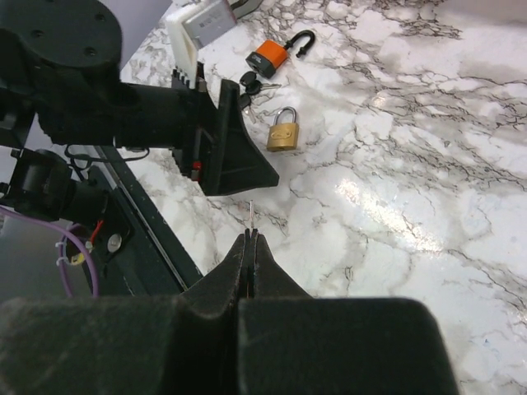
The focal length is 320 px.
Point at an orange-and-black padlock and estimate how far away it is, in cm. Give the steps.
Location: (268, 58)
Opposite edges: (252, 69), (311, 30)
Span in the image = √((311 - 252)² + (69 - 30)²) = 71 px
Actual span ≈ 9.2 cm
Distance from the camera = focal length · actual span / span in the image = 320 · 9.2 / 71 = 41.5 cm
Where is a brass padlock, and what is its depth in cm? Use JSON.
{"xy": [282, 139], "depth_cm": 38.2}
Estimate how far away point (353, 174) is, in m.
0.335
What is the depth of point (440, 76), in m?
0.322
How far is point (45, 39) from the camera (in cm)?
18.2
